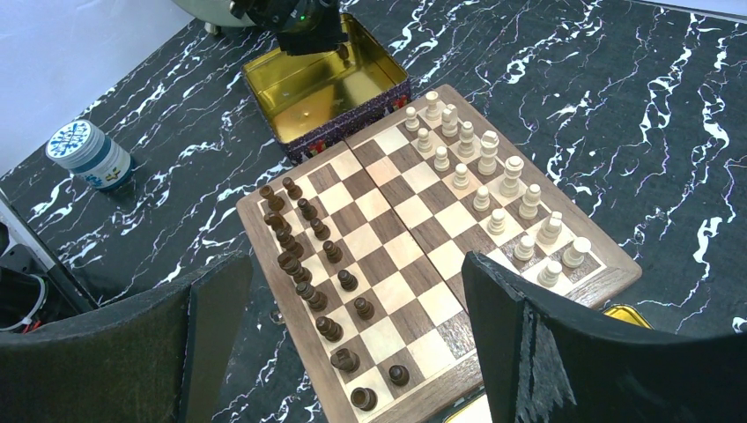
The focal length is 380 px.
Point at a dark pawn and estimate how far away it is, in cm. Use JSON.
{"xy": [397, 370], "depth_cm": 28.9}
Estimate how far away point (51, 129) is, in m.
0.632
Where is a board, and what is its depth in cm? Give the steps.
Location: (416, 334)
Opposite edges: (286, 323), (429, 260)
Apparent span = √((429 - 286)² + (323 - 260)²) = 156 px
True span ≈ 14.3 cm
Distance = focal length × true span / apparent span = 380 × 14.3 / 156 = 34.8 cm
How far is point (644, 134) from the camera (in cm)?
40.1
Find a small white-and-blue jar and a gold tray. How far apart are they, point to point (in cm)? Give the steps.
Small white-and-blue jar: at (81, 149), depth ≈ 46.5 cm
Gold tray: at (309, 87), depth ≈ 52.2 cm
Offset across the image ≈ 28.8 cm
Depth offset = 52.2 - 46.5 = 5.7 cm
Distance = √(offset across the image² + depth offset²) = √(28.8² + 5.7²) = 29.4 cm
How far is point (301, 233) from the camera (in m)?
0.394
